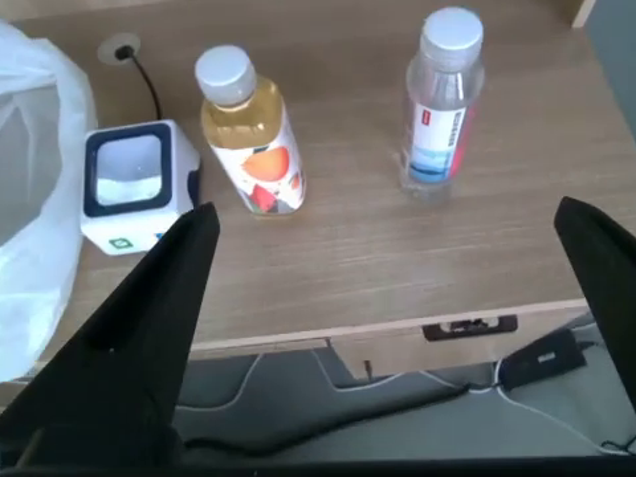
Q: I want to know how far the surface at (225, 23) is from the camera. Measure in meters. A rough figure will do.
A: approx. 0.52 meters
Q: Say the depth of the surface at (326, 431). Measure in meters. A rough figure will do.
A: approx. 1.03 meters
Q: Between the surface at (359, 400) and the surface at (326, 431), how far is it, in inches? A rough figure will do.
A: approx. 4 inches
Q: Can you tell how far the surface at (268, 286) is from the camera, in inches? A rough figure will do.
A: approx. 15 inches
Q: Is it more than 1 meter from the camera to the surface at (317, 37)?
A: no
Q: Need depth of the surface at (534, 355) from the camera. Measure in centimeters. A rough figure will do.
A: approx. 103 centimeters
